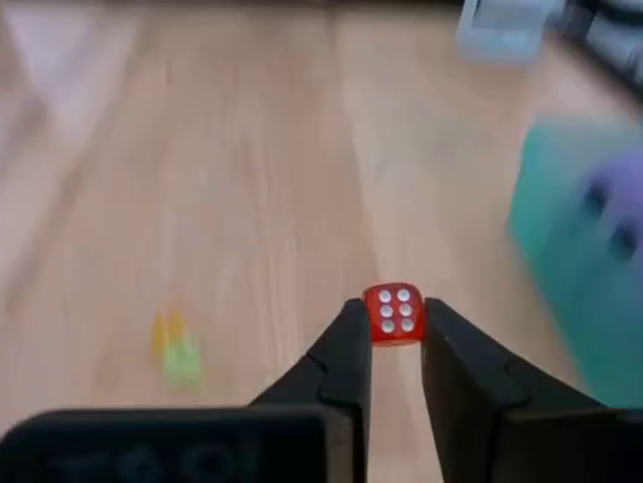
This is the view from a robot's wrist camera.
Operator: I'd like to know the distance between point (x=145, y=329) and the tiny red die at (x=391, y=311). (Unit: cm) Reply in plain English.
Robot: That's roughly 16.0 cm.
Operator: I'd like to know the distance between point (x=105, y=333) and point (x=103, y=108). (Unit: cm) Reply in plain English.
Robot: That's roughly 22.4 cm.
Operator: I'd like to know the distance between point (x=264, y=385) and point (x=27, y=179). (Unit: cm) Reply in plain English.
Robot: That's roughly 22.0 cm.
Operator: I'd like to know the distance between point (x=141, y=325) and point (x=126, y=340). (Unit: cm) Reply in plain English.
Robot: That's roughly 1.0 cm.
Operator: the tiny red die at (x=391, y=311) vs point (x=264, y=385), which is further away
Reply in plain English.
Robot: Point (x=264, y=385) sits farther back.
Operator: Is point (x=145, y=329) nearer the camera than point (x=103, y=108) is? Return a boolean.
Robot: True
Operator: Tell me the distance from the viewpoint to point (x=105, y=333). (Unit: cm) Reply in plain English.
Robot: 21.6 cm from the camera.
